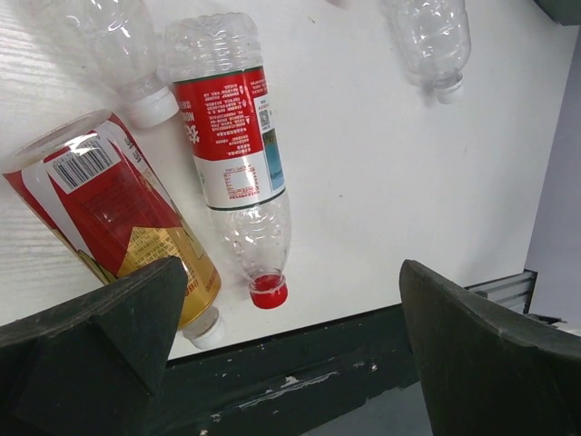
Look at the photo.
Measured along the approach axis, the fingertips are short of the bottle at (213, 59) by 6.1 inches.
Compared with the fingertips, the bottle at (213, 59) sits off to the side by 2.1 inches to the left.
